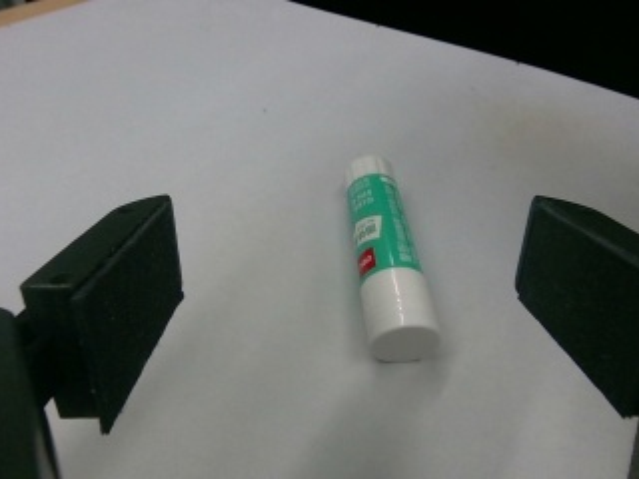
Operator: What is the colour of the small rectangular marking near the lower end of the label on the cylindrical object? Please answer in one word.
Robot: Red
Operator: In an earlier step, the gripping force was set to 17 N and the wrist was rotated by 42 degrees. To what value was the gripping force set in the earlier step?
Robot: The gripping force was set to 17 N.
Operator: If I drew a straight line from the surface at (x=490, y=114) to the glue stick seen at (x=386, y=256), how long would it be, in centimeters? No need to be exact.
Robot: 17 cm
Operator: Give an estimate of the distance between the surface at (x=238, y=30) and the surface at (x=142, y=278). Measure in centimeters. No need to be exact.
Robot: 34 cm
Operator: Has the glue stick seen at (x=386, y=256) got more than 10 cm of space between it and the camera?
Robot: Yep
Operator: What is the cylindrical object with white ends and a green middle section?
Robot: A glue stick
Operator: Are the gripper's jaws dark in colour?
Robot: Yes, the gripper's jaws are dark in colour.
